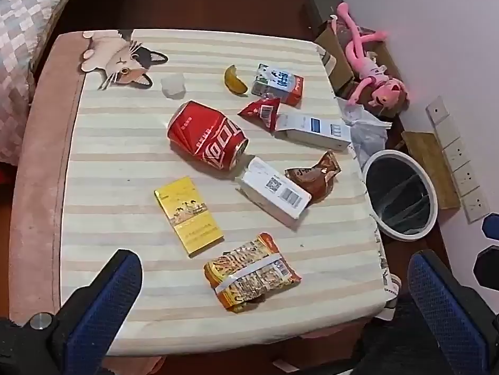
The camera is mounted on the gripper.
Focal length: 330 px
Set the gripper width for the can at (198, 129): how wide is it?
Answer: 0.076 m
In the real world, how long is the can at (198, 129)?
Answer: 0.111 m
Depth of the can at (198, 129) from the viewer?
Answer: 0.454 m
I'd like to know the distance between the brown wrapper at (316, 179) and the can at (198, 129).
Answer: 0.194 m
